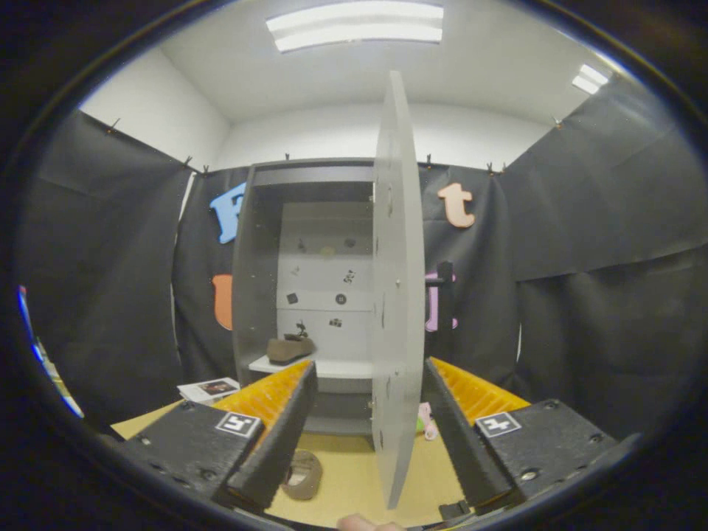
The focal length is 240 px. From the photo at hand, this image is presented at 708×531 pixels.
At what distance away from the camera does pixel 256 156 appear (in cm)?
99.1

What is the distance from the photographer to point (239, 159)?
0.998 metres

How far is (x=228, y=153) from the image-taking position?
1015 millimetres

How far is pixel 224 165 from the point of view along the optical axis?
1.000 metres

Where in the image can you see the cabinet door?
(397, 295)

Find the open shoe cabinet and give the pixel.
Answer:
(257, 243)

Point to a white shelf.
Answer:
(338, 366)

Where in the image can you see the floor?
(352, 479)

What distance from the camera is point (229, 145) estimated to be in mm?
1027
